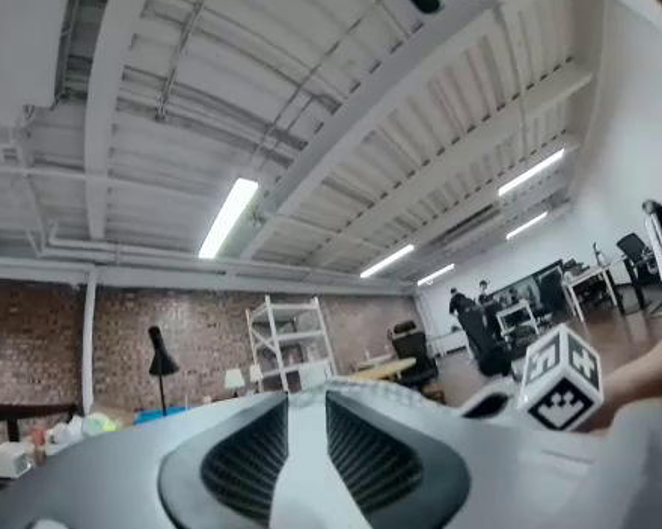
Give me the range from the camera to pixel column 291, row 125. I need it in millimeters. Approximately 1964 mm.
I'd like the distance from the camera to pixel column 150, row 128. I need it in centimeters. Depth: 143.9 cm.
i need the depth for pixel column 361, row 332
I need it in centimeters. 485.3 cm or so.
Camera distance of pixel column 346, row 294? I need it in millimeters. Estimated at 5166 mm.
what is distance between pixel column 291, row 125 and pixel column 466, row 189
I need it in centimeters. Close to 332.6 cm.
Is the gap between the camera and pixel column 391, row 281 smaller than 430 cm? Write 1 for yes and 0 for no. 0
